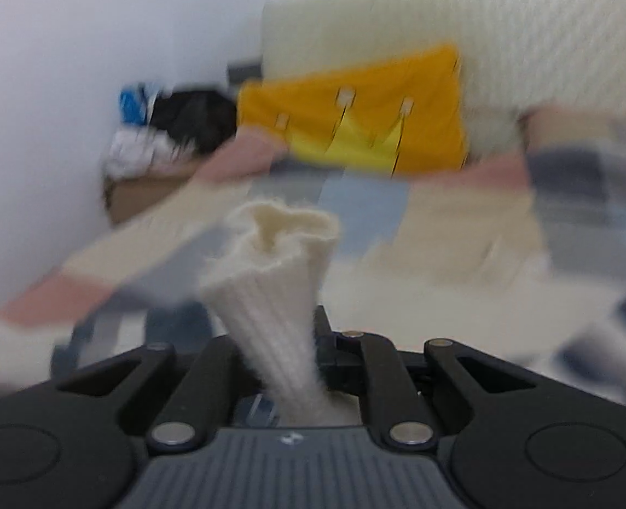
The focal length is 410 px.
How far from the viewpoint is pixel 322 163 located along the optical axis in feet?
2.981

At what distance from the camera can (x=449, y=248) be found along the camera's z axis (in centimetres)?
59.1

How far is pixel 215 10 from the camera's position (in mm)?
1247

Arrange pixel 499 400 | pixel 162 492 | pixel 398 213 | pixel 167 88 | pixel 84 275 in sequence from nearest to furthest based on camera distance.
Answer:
1. pixel 162 492
2. pixel 499 400
3. pixel 84 275
4. pixel 398 213
5. pixel 167 88

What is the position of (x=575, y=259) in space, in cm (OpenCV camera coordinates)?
(38.7, 1.6, 50.7)

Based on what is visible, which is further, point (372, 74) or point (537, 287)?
point (372, 74)

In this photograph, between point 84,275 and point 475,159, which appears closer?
point 84,275

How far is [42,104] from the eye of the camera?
0.968 meters

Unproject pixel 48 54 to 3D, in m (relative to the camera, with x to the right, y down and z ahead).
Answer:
(-0.815, -0.602, 0.942)

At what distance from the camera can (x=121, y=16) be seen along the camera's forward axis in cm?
114.3

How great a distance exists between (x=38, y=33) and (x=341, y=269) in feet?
3.776

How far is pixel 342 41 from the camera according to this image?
3.436 feet

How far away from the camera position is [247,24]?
4.027 ft

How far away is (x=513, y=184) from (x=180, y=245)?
0.631 meters

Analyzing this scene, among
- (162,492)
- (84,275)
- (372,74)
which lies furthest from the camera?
(372,74)

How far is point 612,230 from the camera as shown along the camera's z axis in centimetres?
56.6

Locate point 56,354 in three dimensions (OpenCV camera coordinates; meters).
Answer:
(-0.261, 0.109, 0.347)

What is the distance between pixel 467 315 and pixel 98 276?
531 mm

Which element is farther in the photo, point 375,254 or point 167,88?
point 167,88

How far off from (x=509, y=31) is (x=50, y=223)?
1443 millimetres

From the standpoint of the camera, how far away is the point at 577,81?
0.826 metres

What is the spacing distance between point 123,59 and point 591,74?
1489 mm

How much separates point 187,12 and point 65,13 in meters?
0.486
